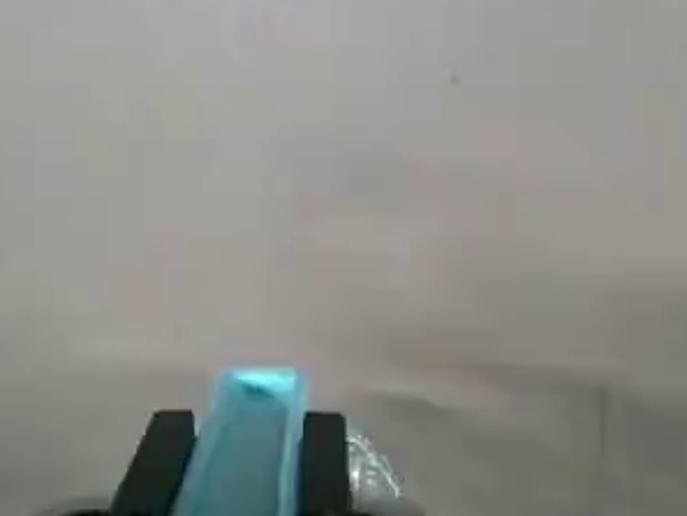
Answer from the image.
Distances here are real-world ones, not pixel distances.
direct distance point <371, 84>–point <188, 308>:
10.7 centimeters.
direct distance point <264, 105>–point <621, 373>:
15.3 centimeters.
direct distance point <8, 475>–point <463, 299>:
19.7 centimeters.
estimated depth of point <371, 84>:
30.7 centimeters.
